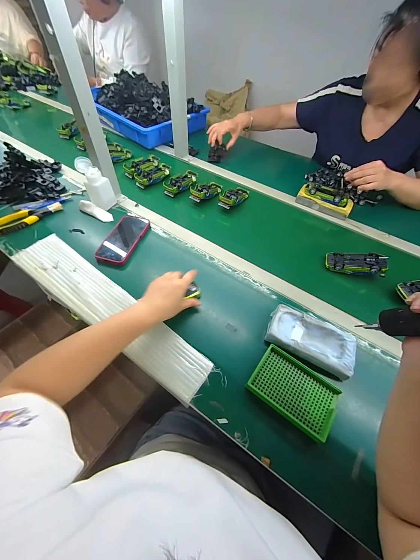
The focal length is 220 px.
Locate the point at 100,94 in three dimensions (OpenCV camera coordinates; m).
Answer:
(-0.516, -0.873, 1.055)

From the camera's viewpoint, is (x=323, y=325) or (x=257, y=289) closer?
(x=323, y=325)

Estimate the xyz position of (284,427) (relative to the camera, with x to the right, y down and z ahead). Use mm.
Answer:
(125, 247, 377)

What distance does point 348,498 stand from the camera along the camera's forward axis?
316mm

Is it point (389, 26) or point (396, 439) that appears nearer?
point (396, 439)

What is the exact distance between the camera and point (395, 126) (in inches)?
27.35

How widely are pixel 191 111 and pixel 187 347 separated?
0.941 meters

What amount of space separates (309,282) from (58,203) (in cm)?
79.0

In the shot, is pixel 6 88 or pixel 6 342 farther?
pixel 6 88

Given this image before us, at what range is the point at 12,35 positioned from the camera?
149.2 cm

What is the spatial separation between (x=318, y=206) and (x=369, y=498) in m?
0.664

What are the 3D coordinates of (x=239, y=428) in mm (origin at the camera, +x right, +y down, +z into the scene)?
(49, 241, 364)

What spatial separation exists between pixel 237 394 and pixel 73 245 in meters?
0.547

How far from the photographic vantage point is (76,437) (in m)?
0.519

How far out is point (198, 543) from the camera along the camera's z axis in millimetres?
191

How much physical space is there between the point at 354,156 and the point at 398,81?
21.1 cm

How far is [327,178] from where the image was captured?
784 millimetres

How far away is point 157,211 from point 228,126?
0.407m

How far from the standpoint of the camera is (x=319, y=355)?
40.5 centimetres

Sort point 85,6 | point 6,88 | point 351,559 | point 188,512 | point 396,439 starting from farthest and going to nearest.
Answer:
point 6,88 > point 85,6 > point 351,559 > point 396,439 > point 188,512

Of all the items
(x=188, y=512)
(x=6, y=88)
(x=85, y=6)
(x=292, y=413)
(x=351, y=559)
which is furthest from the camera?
(x=6, y=88)

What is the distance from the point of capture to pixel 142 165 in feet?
2.551

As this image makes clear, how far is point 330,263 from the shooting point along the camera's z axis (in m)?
0.565
